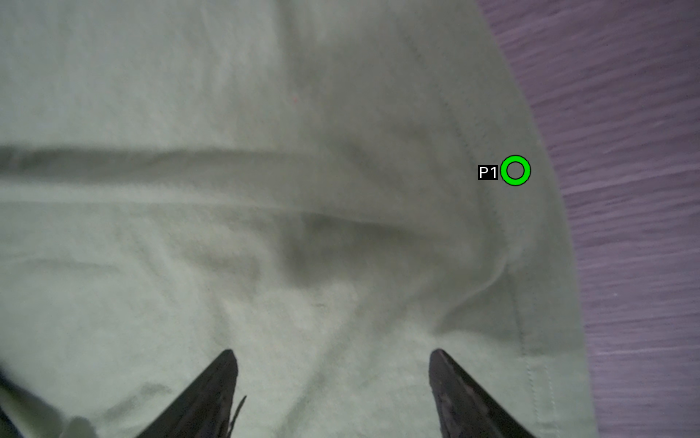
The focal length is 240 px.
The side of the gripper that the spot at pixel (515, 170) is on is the right.
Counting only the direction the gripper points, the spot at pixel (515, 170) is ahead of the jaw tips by 0.026 metres.
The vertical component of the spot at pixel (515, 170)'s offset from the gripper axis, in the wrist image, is 0.062 metres up.
